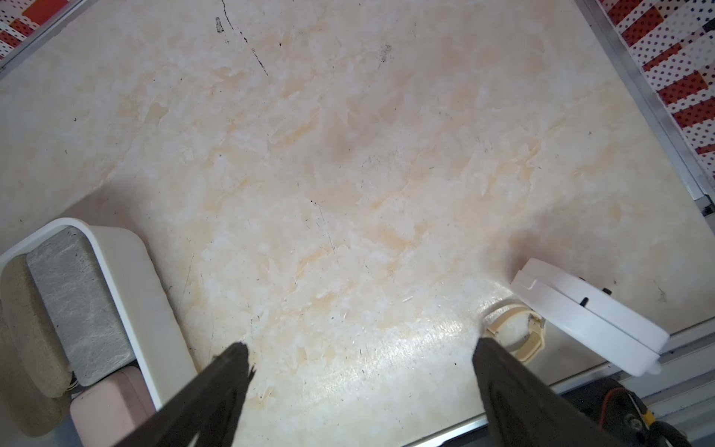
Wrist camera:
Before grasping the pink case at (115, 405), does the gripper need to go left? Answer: yes
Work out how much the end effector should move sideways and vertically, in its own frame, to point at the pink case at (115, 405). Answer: left by 10.7 inches, down by 8.1 inches
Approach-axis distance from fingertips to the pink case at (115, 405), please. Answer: 3.8 inches
